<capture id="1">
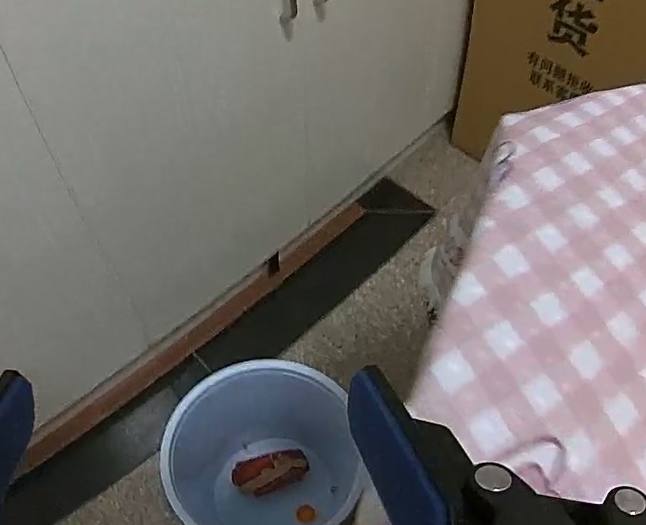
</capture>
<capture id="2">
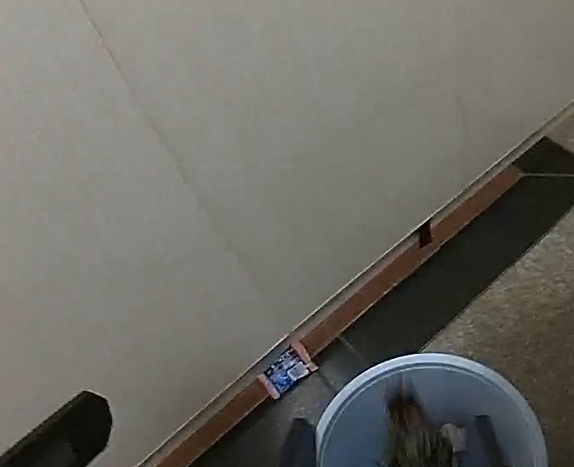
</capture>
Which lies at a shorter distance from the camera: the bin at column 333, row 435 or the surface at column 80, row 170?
Between the bin at column 333, row 435 and the surface at column 80, row 170, the one that comes first in depth is the surface at column 80, row 170.
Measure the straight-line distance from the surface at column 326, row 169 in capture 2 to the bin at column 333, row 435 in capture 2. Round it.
The surface at column 326, row 169 in capture 2 and the bin at column 333, row 435 in capture 2 sit about 31 cm from each other.
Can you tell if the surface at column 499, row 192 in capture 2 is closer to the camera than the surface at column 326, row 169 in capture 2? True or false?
false
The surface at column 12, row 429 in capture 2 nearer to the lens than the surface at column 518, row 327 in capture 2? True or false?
true
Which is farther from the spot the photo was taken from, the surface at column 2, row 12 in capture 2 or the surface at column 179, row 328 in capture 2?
Depth comparison of the surface at column 2, row 12 in capture 2 and the surface at column 179, row 328 in capture 2: the farther is the surface at column 179, row 328 in capture 2.
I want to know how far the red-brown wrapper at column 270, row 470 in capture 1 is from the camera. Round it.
From the lens, the red-brown wrapper at column 270, row 470 in capture 1 is about 77 cm away.
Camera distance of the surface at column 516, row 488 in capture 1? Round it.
The surface at column 516, row 488 in capture 1 appears at a camera distance of 8 cm.
